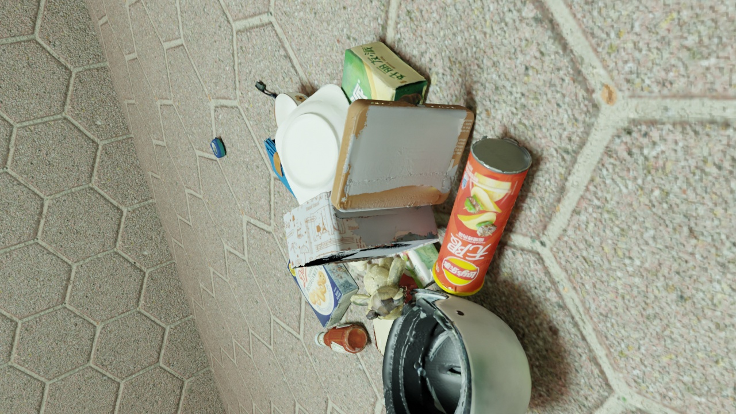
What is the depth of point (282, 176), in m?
1.090
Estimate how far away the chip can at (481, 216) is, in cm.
65.8
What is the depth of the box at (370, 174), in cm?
67.0
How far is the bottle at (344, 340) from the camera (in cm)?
118.3
